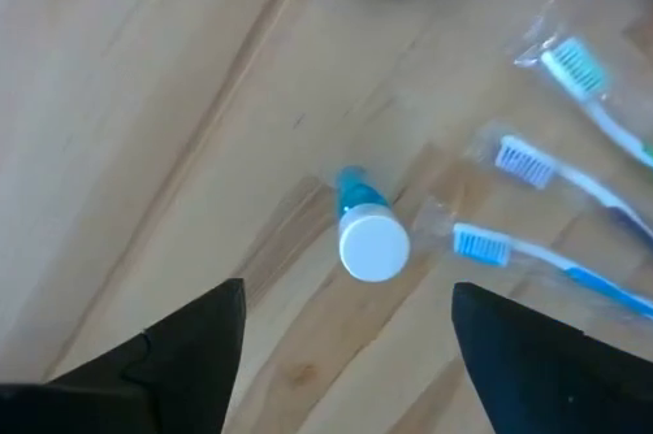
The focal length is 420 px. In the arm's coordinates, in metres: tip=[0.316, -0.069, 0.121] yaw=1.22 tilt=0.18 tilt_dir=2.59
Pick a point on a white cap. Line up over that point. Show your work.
White cap: pixel (373, 243)
Going straight down, the gripper lands at: (341, 271)
Error right in the picture ≈ 0.010 m
Error up in the picture ≈ 0.009 m
Picture right, in the arm's axes = (cos(yaw), sin(yaw)) = (cos(1.22), sin(1.22)) = (0.344, 0.939)
Picture up, in the arm's axes = (-sin(yaw), cos(yaw)) = (-0.939, 0.344)
Move = error right × picture right + error up × picture up = 0.010 × (0.344, 0.939) + 0.009 × (-0.939, 0.344) = (-0.005, 0.012) m
Target = tip + move = (0.316, -0.069) + (-0.005, 0.012) = (0.311, -0.057) m
Distance to move = √((-0.005)² + 0.012²) = 0.013 m
Lined up before the move (within 0.02 m)? 0.013 < 0.02, so yes
